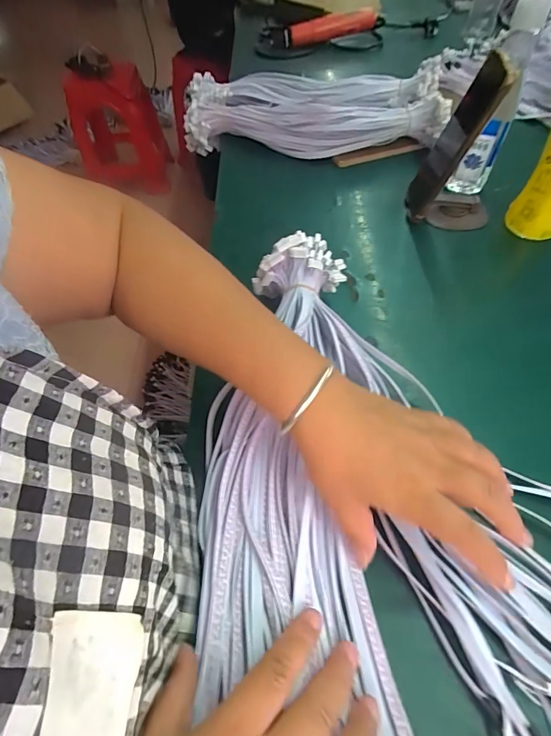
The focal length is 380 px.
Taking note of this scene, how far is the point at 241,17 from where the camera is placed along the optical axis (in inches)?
44.93

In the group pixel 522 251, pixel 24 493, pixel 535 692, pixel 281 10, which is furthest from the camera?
pixel 281 10

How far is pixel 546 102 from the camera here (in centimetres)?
64.8

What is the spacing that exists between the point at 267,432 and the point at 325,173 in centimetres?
48.4

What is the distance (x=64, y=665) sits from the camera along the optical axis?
0.128m

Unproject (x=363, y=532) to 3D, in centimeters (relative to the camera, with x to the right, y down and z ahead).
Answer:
(5.8, 10.7, 25.1)

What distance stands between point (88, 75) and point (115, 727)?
227.3cm

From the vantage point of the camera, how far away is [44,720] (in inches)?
4.67

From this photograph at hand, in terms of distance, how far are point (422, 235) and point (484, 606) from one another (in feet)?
1.303

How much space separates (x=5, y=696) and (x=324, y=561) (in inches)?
7.41

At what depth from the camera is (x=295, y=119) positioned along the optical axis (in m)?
0.581

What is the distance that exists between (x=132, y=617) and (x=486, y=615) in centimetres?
22.0

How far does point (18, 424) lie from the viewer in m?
0.148

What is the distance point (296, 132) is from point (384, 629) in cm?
63.0

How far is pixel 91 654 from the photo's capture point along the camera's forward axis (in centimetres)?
13.7

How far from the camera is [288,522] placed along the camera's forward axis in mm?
266

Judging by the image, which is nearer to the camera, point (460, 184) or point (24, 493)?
point (24, 493)

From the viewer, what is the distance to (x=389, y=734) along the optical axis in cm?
20.8

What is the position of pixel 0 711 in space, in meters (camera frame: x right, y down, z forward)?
(-0.081, 0.101, 0.113)

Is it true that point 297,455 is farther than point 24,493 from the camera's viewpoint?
Yes

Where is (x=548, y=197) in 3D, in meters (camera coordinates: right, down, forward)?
(0.299, -0.187, 0.421)

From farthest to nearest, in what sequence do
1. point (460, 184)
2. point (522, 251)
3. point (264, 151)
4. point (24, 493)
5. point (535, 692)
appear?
point (264, 151), point (460, 184), point (522, 251), point (535, 692), point (24, 493)

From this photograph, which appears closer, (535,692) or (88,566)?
(88,566)
